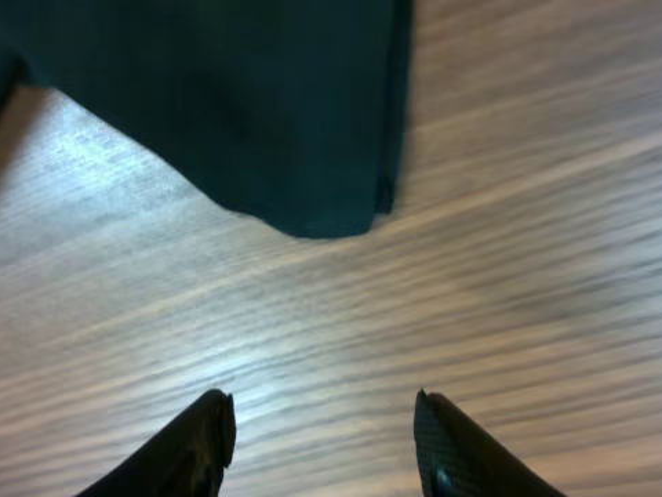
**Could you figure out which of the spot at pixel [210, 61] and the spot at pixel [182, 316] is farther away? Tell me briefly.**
My answer is the spot at pixel [182, 316].

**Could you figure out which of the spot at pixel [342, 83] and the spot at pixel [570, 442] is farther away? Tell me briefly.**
My answer is the spot at pixel [570, 442].

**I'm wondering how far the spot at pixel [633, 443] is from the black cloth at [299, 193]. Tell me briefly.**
Estimated: 15.1 cm.

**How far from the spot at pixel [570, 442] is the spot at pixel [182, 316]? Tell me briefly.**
15.5 cm

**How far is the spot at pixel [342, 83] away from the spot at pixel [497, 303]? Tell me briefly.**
Estimated: 8.8 cm.

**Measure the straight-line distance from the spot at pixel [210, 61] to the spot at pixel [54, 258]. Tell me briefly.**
They're about 10.2 cm apart.

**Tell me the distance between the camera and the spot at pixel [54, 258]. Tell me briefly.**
The depth is 17.4 cm.

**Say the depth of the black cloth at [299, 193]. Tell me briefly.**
The camera is 14.8 cm from the black cloth at [299, 193].

